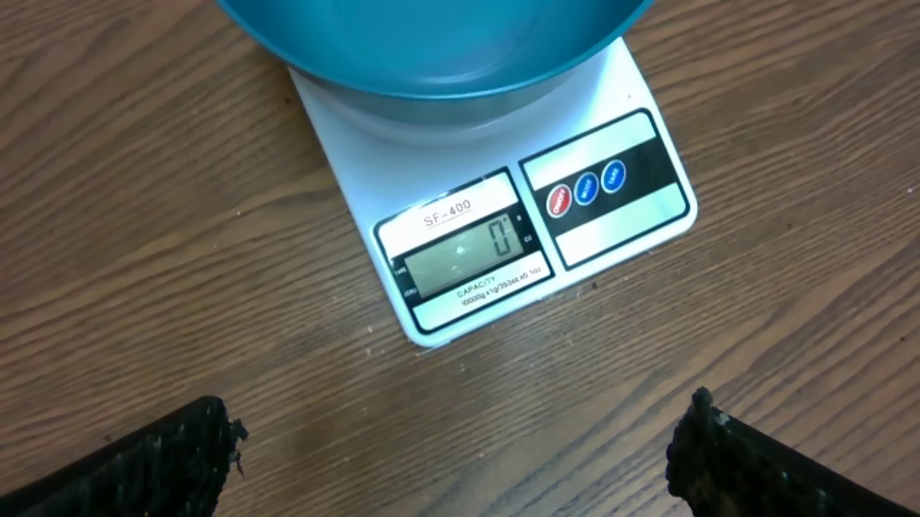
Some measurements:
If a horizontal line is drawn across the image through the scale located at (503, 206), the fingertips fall below it.
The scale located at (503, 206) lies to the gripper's right.
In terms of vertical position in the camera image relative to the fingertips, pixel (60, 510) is further down.
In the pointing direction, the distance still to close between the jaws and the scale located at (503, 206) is 133mm.
